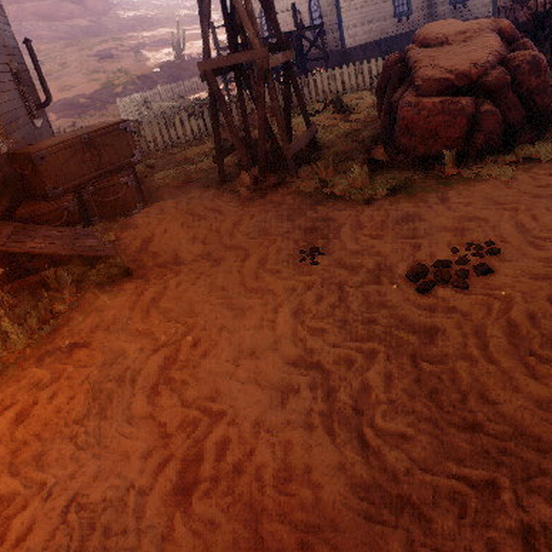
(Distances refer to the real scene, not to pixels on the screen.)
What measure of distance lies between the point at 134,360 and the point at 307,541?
2564 mm

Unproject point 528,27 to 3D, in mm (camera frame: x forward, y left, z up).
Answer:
(13087, -7597, 7504)

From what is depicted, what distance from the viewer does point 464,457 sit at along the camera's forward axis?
311 cm

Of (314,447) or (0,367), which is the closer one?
(314,447)

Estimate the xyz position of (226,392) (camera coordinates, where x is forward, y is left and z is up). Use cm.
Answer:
(405, 43, -97)

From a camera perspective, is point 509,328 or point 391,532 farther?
point 509,328

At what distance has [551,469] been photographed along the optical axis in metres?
2.91

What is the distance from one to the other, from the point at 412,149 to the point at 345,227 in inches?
94.0

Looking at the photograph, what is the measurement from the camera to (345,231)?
6.21 meters

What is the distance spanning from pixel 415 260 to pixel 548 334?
5.51ft

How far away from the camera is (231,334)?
4.76 meters

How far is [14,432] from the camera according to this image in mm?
4184

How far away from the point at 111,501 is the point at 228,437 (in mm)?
895

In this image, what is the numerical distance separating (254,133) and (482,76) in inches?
281

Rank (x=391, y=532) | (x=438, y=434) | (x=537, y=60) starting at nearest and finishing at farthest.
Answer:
1. (x=391, y=532)
2. (x=438, y=434)
3. (x=537, y=60)

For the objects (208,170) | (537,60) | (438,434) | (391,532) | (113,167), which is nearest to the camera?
(391,532)

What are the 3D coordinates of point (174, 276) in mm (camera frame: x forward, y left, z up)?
(6171, 1371, 33)

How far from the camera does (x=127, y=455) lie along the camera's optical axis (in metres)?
3.70

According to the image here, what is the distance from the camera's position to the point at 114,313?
5627 millimetres

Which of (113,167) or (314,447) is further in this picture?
(113,167)

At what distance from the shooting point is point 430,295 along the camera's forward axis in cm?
462

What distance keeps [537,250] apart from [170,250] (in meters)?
4.65

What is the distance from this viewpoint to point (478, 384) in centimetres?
357
